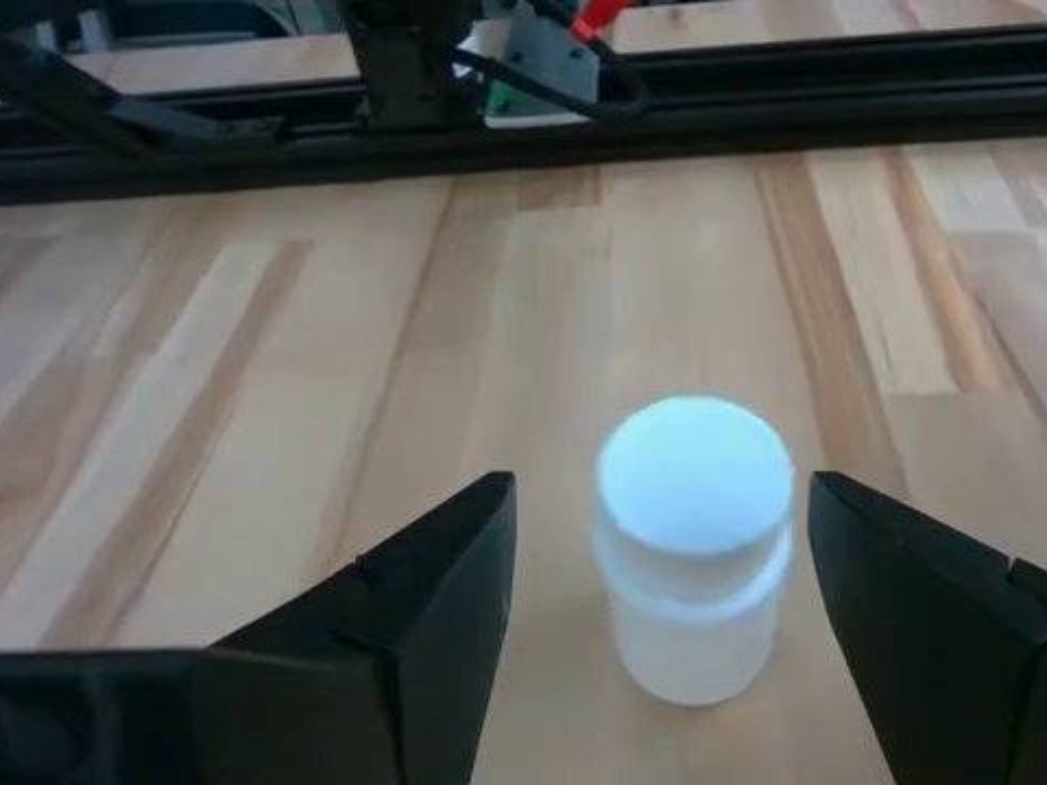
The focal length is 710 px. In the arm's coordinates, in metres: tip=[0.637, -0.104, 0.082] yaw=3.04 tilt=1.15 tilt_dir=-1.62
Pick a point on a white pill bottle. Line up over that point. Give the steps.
White pill bottle: pixel (692, 548)
Spot straight below the gripper: (684, 588)
Error right in the picture ~ 0.003 m
Error up in the picture ~ 0.001 m
Picture right, in the arm's axes = (cos(yaw), sin(yaw)) = (cos(3.04), sin(3.04)) = (-0.995, 0.101)
Picture up, in the arm's axes = (-sin(yaw), cos(yaw)) = (-0.101, -0.995)
Move = error right * picture right + error up * picture up = 0.003 * (-0.995, 0.101) + 0.001 * (-0.101, -0.995) = (-0.003, -0.001) m
Goal = tip + move = (0.637, -0.104) + (-0.003, -0.001) = (0.634, -0.105) m
Length of the move = sqrt((-0.003)**2 + (-0.001)**2) = 0.003 m
Lined up before the move (within 0.02 m)? 0.003 < 0.02, so yes
